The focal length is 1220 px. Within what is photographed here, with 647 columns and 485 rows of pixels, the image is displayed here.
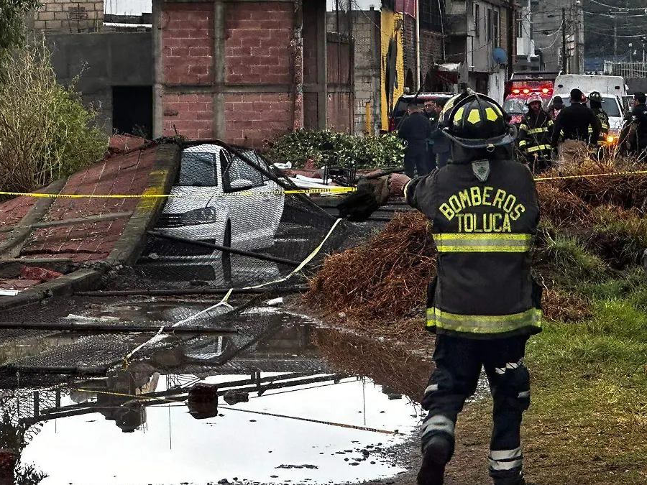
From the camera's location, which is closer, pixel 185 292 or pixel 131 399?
pixel 131 399

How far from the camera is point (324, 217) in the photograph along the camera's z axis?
1525cm

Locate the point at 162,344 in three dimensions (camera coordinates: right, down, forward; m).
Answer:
(-1.20, 0.76, 9.02)

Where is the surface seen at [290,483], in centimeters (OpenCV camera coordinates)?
(-15, 110, 554)

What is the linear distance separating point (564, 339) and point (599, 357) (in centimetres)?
68

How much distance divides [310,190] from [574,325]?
5.71m

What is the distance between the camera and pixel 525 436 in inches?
242

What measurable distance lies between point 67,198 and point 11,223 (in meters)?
0.80

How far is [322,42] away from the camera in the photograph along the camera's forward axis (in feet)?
98.8

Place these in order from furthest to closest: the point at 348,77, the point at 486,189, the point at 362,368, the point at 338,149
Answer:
the point at 348,77 > the point at 338,149 > the point at 362,368 > the point at 486,189

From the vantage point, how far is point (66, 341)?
9.08m

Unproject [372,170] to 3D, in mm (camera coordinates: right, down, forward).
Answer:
(957, -1399, 23668)

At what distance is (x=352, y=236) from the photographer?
594 inches

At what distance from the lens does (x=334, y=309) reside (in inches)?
417

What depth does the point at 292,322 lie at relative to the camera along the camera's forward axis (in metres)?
10.4

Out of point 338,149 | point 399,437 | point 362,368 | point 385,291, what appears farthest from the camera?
point 338,149

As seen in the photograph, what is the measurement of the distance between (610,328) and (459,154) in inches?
175

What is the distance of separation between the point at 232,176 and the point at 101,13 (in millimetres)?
17584

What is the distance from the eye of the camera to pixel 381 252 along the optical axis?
10.8 metres

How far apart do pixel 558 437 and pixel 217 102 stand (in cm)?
2307

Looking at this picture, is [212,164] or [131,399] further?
[212,164]

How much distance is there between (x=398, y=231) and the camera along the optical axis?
432 inches

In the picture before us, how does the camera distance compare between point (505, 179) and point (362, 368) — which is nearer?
point (505, 179)
